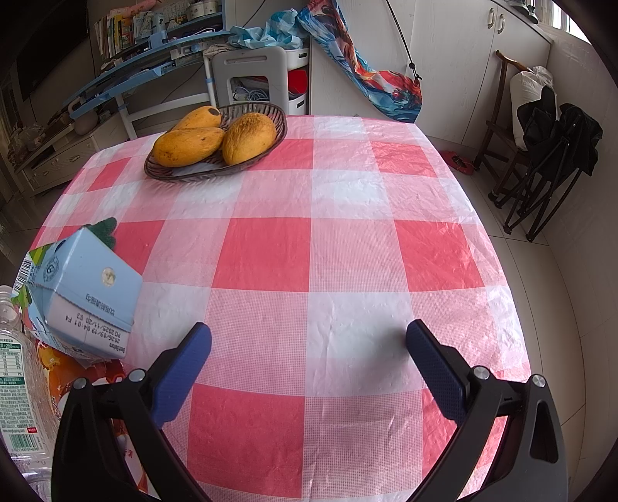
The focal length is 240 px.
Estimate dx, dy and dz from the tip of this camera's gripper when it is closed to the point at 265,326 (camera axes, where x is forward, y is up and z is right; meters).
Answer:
(-0.015, 0.003, -0.023)

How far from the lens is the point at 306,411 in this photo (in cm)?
9.1

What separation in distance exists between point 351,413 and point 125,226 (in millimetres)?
208

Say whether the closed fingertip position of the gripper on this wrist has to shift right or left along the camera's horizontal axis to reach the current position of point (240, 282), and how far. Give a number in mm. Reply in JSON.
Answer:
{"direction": "left", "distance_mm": 39}

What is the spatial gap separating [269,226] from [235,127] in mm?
104

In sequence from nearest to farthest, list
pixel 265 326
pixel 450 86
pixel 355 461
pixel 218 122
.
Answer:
pixel 355 461 → pixel 265 326 → pixel 218 122 → pixel 450 86

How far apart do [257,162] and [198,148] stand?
56mm

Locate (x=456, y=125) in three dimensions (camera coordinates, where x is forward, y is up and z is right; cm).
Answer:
(84.9, 64.8, 71.6)

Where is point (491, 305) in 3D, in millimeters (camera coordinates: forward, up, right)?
(114, -29, 115)

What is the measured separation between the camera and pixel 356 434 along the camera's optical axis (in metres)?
0.08

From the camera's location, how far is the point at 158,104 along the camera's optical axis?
3.078ft

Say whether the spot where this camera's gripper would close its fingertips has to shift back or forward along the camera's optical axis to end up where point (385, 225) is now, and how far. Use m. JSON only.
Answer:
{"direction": "forward", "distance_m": 0.022}

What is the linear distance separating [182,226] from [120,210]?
0.09 metres

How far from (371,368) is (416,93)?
1.04m

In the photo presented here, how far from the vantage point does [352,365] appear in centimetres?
10.3

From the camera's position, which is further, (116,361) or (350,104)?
(350,104)

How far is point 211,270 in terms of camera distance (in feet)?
0.44

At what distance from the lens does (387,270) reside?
0.433 feet

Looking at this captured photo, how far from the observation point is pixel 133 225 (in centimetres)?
15.4

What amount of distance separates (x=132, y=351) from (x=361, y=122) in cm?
29.9

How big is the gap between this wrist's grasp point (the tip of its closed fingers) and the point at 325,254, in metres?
0.04

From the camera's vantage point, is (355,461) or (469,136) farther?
(469,136)

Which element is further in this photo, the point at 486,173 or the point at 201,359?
the point at 486,173

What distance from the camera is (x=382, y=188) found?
17.2 cm

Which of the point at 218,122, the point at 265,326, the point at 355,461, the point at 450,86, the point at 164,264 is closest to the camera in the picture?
the point at 355,461

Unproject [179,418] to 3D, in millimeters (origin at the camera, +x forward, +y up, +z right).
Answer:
(85, -79, -64)

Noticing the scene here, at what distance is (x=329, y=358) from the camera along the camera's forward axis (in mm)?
105
